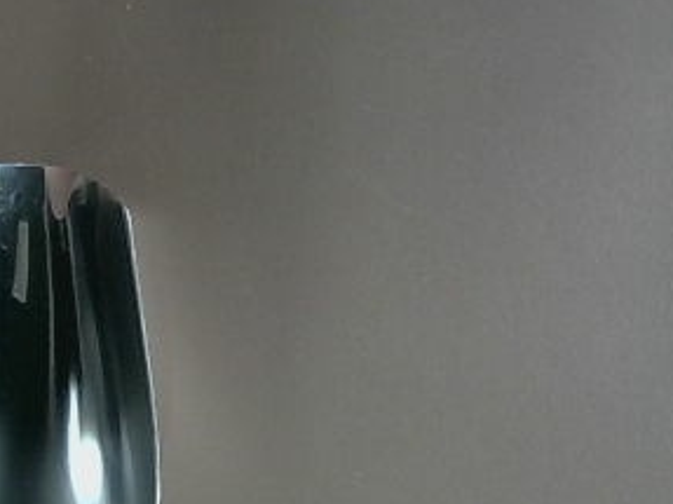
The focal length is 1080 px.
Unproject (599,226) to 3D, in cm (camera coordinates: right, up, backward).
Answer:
(8.2, 0.8, -34.6)

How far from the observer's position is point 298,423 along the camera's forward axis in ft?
1.105

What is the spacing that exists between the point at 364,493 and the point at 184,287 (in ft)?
0.282

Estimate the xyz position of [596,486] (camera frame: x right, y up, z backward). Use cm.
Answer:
(8.2, -7.4, -34.5)

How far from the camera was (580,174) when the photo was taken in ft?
1.134

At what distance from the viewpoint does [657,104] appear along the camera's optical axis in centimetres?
34.8

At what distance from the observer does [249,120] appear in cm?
33.6

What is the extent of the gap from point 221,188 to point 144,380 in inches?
2.66

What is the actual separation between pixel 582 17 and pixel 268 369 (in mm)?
147

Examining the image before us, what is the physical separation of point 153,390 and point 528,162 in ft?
0.449

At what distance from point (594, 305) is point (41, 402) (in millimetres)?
172

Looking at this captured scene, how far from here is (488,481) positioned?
342 millimetres

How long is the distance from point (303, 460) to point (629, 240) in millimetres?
123

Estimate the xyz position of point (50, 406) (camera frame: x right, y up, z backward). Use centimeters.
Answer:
(-8.3, -4.5, -30.7)

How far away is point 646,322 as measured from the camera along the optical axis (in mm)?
347

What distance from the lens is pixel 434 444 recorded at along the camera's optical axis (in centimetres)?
34.1

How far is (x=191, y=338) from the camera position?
0.334 m

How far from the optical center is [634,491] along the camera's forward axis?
34.7 cm
